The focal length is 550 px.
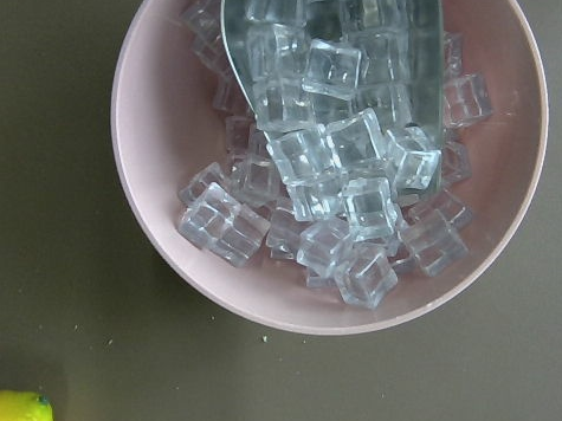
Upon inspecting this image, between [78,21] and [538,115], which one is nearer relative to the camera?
[538,115]

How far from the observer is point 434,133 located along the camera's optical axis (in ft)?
0.846

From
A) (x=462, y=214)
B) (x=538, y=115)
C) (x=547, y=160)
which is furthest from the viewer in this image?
(x=547, y=160)

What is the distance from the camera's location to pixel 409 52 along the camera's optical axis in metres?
0.255

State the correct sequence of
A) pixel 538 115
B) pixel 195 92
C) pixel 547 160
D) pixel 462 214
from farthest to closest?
pixel 547 160 > pixel 195 92 > pixel 462 214 > pixel 538 115

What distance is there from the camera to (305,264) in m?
0.281

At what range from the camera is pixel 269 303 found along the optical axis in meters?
0.274

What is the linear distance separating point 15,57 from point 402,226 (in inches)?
10.38

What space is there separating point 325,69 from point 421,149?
5.9cm

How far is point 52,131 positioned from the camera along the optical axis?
0.353 m

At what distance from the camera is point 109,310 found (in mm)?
357

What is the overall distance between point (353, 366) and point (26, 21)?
11.89 inches

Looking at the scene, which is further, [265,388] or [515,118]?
[265,388]

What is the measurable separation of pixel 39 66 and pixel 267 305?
21.7cm

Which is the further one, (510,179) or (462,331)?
(462,331)

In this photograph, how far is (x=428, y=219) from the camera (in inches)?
10.76

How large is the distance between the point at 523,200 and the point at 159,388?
0.250 m

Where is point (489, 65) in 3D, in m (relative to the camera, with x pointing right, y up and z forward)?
(0.108, 0.075, 0.278)

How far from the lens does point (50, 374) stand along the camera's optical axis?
1.182 ft

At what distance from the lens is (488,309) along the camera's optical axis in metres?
0.348

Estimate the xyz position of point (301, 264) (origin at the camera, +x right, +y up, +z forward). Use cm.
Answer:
(1.0, -2.8, 28.3)

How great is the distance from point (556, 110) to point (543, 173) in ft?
0.133

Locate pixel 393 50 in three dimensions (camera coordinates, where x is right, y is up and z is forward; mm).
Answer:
(53, 76, 255)
